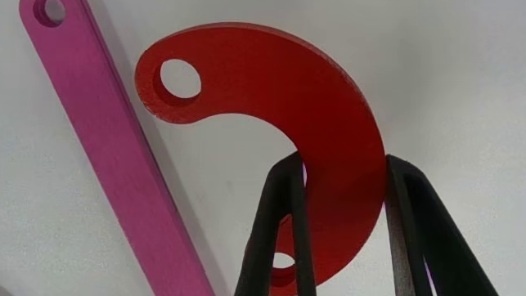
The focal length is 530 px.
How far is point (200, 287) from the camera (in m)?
0.184
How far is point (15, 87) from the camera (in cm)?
16.7
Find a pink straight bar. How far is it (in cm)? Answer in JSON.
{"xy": [68, 39], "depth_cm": 15.8}
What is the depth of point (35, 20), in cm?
15.6
